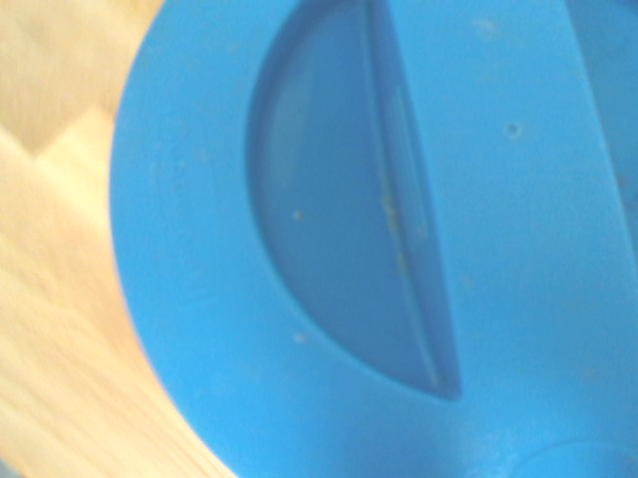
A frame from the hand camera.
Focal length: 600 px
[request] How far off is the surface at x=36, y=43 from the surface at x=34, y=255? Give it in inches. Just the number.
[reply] 5.1
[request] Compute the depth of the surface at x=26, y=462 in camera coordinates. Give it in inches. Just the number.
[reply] 15.5
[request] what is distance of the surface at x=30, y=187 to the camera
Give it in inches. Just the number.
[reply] 14.7
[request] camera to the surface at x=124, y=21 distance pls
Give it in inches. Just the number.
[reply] 14.7
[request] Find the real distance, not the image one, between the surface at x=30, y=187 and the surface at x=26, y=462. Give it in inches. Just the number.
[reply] 7.0
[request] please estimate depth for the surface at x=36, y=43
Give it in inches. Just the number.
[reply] 14.4
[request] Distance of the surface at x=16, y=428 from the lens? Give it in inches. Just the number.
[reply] 15.4
